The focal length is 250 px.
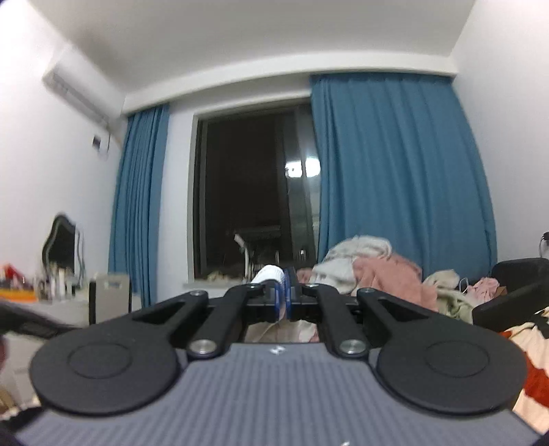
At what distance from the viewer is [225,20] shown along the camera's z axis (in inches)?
56.56

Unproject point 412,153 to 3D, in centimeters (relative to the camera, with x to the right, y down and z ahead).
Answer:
(100.9, -43.8, 169.6)

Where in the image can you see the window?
(254,192)

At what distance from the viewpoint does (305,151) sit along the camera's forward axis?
2.028m

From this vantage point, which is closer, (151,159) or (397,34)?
(397,34)

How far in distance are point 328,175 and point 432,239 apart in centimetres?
88.3

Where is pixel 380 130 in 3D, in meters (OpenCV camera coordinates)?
(0.783, -0.623, 1.789)

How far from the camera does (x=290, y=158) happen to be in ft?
6.732

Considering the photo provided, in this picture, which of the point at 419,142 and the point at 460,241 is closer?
the point at 460,241

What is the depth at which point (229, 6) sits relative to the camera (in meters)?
1.317

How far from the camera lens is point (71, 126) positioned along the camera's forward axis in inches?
54.32

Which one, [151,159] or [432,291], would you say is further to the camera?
[151,159]

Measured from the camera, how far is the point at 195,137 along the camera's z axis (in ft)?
6.964

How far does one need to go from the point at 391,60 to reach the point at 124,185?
2564 mm

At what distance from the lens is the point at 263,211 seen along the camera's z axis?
2.001m

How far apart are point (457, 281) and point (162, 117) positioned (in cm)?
274.5

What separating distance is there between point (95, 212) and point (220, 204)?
108.7 centimetres

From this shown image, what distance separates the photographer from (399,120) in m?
1.756
